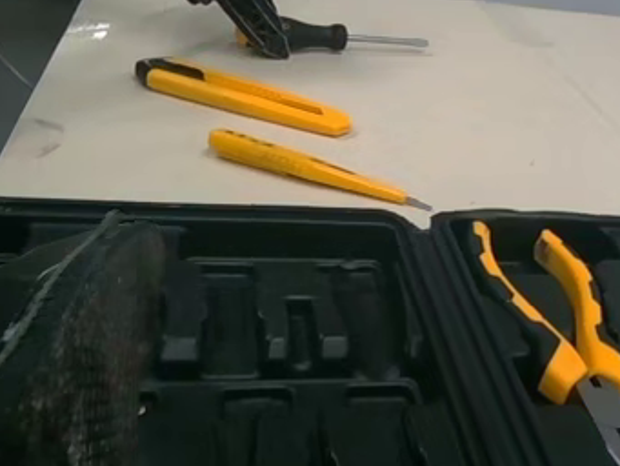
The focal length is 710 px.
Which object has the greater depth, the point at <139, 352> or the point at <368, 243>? point at <368, 243>
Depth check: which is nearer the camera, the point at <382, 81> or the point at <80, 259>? point at <80, 259>
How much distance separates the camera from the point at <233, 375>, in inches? 10.0
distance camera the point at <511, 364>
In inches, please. 9.5
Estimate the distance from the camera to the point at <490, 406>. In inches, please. 9.0
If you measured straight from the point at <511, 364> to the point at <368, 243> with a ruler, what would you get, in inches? 3.5
